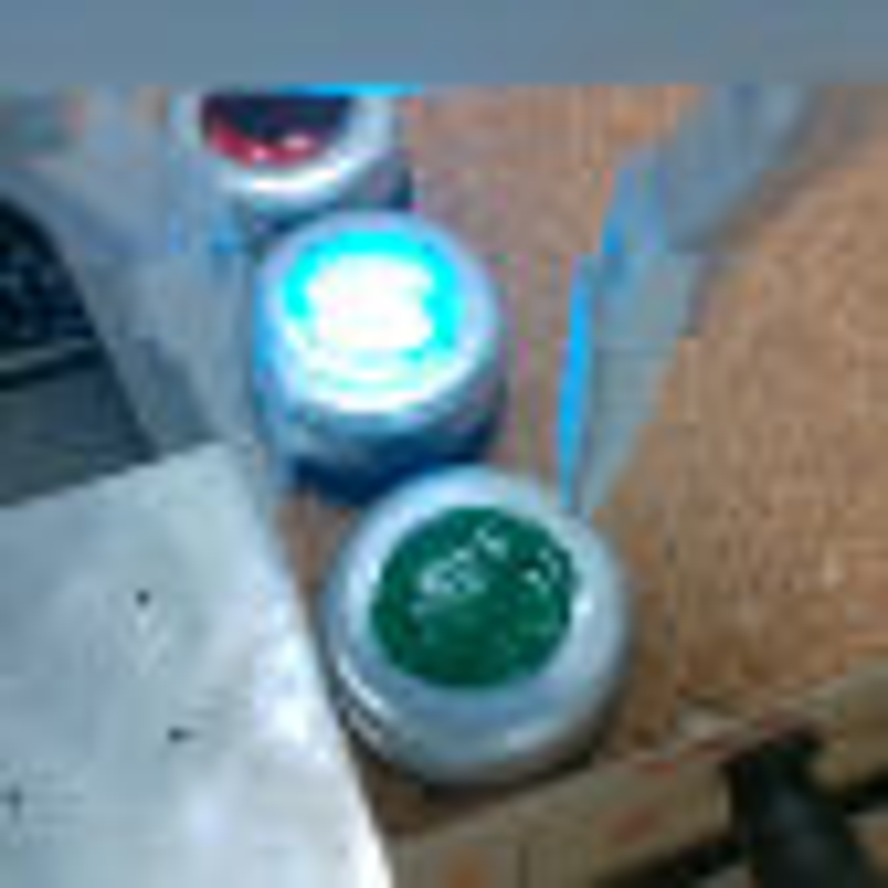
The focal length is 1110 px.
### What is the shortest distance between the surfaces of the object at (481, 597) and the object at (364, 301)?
3.4 centimeters.

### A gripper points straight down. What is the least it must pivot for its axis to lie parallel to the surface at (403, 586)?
80 deg.

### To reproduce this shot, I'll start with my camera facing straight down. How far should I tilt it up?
28 deg.

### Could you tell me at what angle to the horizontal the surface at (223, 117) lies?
28 deg.

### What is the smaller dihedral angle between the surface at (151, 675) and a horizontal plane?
1 deg.

